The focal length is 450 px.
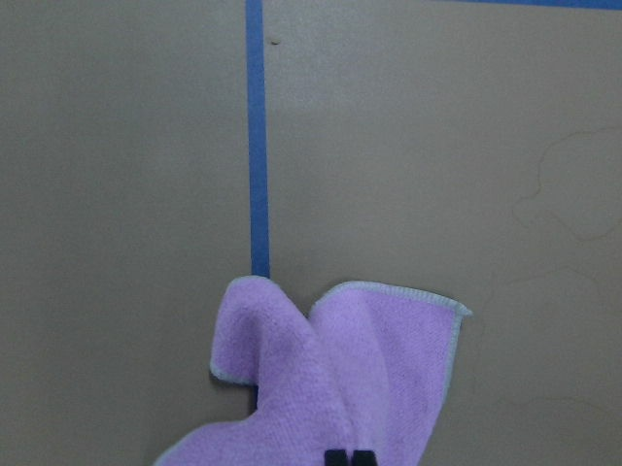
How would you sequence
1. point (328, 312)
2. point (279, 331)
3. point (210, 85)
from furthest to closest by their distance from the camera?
point (210, 85)
point (328, 312)
point (279, 331)

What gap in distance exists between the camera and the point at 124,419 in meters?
0.23

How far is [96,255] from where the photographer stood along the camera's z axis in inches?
9.34

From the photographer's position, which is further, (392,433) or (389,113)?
(389,113)

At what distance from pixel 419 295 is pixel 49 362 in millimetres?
198

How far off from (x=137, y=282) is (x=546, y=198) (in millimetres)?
246

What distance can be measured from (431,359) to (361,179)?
110 millimetres

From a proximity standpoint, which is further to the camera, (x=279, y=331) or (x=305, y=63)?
(x=305, y=63)

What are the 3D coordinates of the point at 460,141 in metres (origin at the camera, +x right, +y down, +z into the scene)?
(0.091, -0.055, 0.275)

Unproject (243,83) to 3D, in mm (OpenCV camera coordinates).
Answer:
(-40, -86, 260)

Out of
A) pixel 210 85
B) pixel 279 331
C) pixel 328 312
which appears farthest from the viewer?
pixel 210 85

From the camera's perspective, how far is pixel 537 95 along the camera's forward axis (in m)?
0.29

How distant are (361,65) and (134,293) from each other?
0.18 meters

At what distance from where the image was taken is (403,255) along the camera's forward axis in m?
0.26

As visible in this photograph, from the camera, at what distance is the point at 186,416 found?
0.764ft

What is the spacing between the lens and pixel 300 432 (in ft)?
0.59

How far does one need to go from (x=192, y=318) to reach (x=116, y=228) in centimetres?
6.3

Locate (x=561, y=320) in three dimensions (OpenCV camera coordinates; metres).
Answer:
(0.149, 0.054, 0.269)

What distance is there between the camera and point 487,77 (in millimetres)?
283

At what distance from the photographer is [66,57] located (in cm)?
24.8

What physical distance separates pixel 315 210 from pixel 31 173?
0.502 ft

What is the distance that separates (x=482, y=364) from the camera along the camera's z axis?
0.848 feet

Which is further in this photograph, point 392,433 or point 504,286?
point 504,286
